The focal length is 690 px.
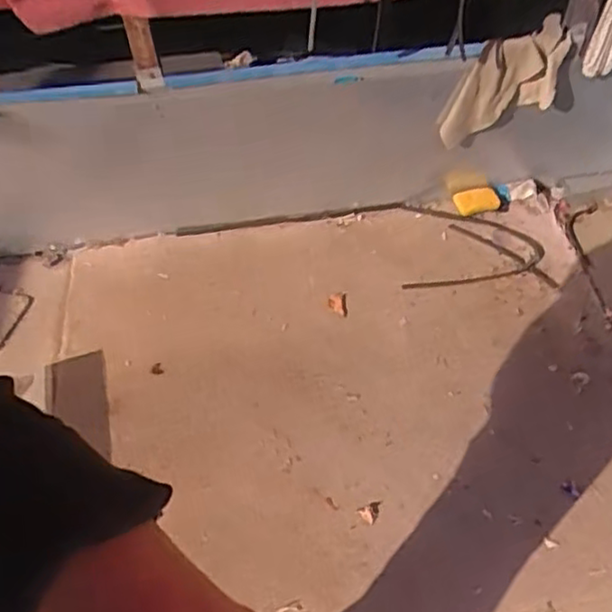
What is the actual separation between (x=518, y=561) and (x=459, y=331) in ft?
1.61

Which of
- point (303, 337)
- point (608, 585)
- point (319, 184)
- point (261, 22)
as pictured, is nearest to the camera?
point (608, 585)

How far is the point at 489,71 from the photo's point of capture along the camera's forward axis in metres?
1.39

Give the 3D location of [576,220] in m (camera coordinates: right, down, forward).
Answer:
(0.664, -0.209, 1.646)

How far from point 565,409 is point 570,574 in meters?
0.33

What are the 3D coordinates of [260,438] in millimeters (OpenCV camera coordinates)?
(-90, 262, 1385)

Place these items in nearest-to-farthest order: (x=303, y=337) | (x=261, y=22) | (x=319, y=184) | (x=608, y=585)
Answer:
(x=608, y=585) < (x=261, y=22) < (x=303, y=337) < (x=319, y=184)

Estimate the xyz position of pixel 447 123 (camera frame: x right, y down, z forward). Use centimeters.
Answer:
(31.3, -40.6, 150.0)

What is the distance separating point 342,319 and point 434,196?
403mm

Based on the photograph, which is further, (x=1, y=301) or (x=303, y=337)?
(x=1, y=301)

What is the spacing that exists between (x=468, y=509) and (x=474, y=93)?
0.84 m

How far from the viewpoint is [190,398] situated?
149.0cm

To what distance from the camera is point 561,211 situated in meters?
1.66

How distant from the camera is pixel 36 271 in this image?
5.672ft

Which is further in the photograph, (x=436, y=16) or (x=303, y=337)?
(x=303, y=337)

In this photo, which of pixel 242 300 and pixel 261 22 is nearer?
pixel 261 22

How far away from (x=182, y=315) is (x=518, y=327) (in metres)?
0.76

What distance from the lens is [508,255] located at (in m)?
1.60

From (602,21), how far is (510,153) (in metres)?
0.35

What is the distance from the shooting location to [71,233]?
6.102 ft

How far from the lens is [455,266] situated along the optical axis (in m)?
1.59

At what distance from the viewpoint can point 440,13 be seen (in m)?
1.26

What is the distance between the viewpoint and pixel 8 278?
173.2cm
